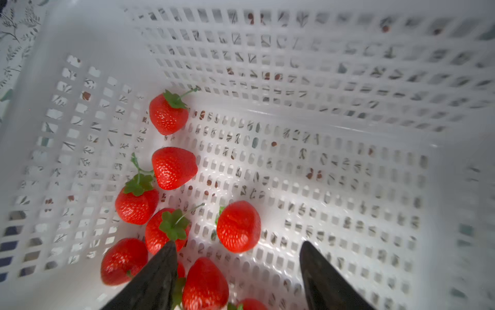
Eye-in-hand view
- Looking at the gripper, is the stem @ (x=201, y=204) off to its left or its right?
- left
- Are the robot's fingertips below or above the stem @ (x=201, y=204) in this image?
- below
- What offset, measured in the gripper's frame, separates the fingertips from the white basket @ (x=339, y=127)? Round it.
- 9 centimeters to the right, 3 centimeters up, 10 centimeters forward
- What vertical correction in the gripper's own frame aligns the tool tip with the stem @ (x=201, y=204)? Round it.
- 4 centimeters down
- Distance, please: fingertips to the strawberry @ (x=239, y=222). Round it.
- 5 centimeters
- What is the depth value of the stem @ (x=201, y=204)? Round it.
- 19 centimeters
